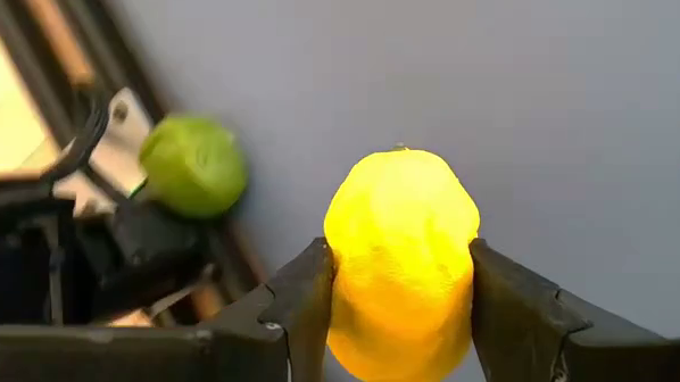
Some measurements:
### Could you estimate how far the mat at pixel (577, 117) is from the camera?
Relative to the camera, the mat at pixel (577, 117) sits at a depth of 16.1 cm.

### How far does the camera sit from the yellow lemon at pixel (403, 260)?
The estimated depth of the yellow lemon at pixel (403, 260) from the camera is 8.9 cm.

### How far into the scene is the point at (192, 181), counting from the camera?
In camera coordinates, the point at (192, 181) has a depth of 18.1 cm.

